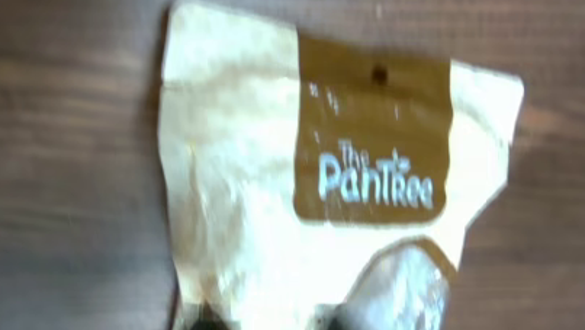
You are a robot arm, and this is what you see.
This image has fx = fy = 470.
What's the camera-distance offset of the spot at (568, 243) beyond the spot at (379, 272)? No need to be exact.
78mm
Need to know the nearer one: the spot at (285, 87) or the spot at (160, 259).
the spot at (285, 87)
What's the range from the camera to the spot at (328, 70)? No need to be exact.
163mm
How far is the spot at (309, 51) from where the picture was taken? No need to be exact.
162mm
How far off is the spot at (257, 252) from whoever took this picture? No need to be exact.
148mm
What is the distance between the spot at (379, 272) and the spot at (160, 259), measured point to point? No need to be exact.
83mm
